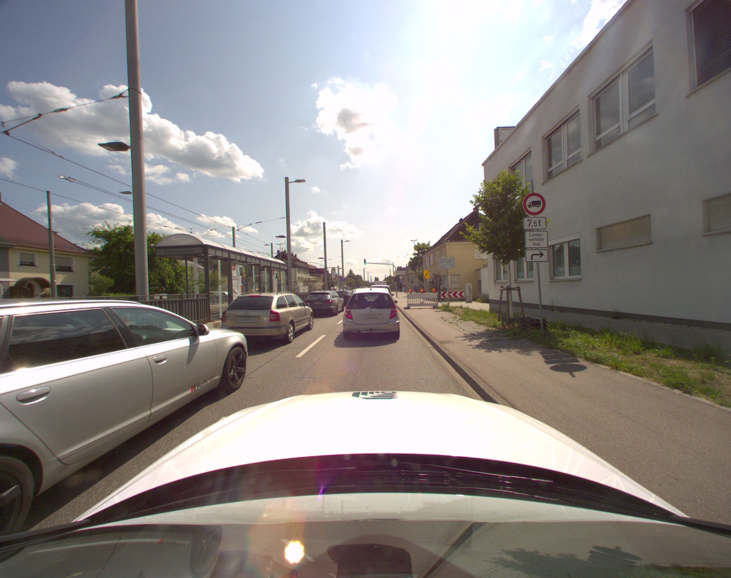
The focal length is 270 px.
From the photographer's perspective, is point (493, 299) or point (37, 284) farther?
point (37, 284)

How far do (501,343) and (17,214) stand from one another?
146 ft

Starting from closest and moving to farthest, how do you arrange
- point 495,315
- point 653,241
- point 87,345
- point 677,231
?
point 87,345
point 677,231
point 653,241
point 495,315

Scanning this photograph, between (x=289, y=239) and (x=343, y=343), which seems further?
(x=289, y=239)

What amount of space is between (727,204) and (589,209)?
13.4 feet

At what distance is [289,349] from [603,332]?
7.66 meters

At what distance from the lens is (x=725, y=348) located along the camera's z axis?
442cm

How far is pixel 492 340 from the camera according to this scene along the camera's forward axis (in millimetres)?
6942

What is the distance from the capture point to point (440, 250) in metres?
31.6

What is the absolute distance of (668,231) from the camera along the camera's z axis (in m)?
7.75

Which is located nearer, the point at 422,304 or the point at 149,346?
the point at 149,346

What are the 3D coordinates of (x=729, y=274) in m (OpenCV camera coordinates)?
(8.48, -0.30, 6.47)

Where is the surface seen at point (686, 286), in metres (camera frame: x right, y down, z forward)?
(8.51, -0.01, 7.36)

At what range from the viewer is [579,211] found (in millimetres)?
10962

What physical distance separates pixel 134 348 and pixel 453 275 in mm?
28881

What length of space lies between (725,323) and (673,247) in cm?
221

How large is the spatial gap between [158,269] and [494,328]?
39.1 m

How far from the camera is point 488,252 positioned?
31.9 feet

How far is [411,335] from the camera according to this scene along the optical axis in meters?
8.91

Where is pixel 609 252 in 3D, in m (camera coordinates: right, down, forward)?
(8.46, -1.21, 9.68)

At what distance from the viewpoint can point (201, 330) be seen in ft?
10.6

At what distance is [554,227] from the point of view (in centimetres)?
1256

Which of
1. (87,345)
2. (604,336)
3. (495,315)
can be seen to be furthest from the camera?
(495,315)
